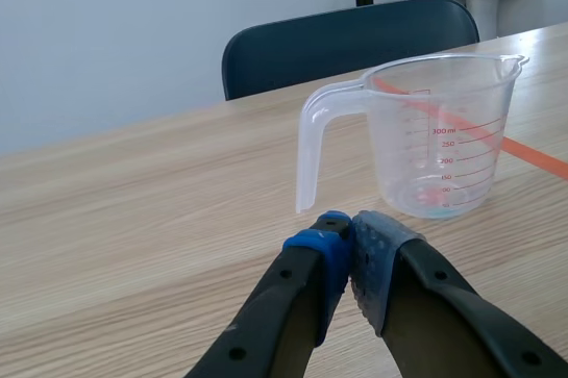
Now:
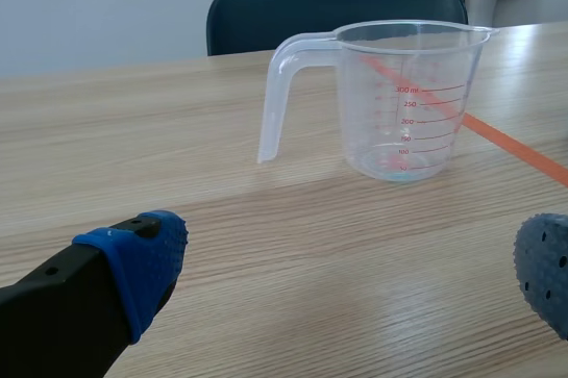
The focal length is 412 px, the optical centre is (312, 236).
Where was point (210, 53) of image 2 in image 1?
[227, 97]
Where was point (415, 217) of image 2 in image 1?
[465, 255]
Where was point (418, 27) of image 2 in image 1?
[444, 61]
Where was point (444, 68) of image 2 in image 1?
[480, 105]
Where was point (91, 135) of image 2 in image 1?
[128, 198]
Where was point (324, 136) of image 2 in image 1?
[356, 175]
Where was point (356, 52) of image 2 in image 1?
[389, 100]
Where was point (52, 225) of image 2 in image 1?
[105, 299]
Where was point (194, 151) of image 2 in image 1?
[230, 205]
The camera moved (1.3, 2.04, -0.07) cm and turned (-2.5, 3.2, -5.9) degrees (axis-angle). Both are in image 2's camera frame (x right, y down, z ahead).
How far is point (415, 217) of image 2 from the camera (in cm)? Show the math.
In image 1: (465, 255)
Lens distortion: small
Without the rotation = (465, 255) rotated by (2.5, -3.2, 5.9) degrees = (437, 251)
Shift in y = 251 - 217 = 34 px
Pixels from centre = 251 - 236 = 15 px
Depth = (focal length · move down - pixels from centre · move ahead) / shift = (412 · 2.04 - 15 · (-0.07)) / 34 = (840.48 - (-1.05)) / 34 = 841.53 / 34 = 24.8 cm
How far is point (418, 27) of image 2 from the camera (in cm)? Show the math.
In image 1: (444, 61)
Lens distortion: small
Without the rotation = (444, 61) rotated by (2.5, -3.2, 5.9) degrees = (439, 56)
Shift in y = 56 - 27 = 29 px
Pixels from centre = 56 - 236 = -180 px
Depth = (focal length · move down - pixels from centre · move ahead) / shift = (412 · 2.04 - (-180) · (-0.07)) / 29 = (840.48 - 12.6) / 29 = 827.88 / 29 = 28.5 cm
